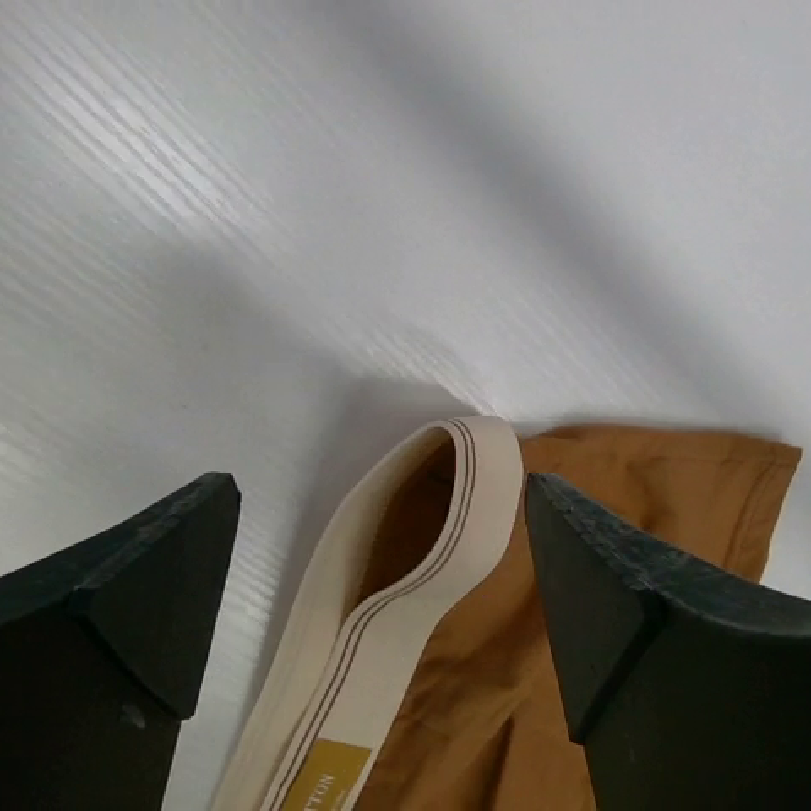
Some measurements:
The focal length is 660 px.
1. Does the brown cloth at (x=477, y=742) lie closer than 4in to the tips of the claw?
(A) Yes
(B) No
(B) No
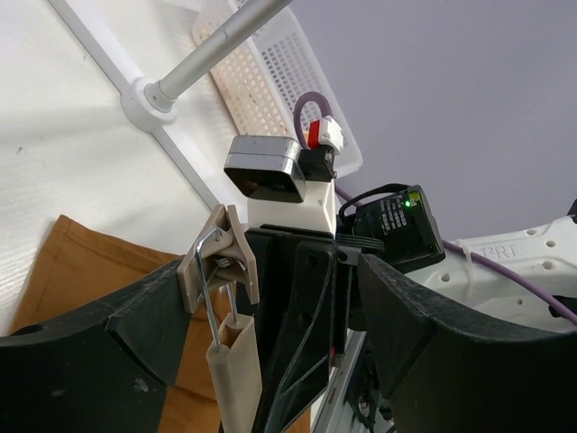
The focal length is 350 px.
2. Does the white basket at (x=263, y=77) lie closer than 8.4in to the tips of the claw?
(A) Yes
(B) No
(B) No
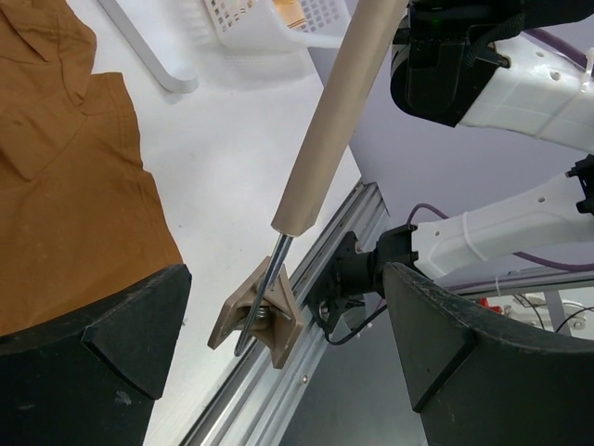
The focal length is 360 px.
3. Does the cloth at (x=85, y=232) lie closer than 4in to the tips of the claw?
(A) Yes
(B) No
(B) No
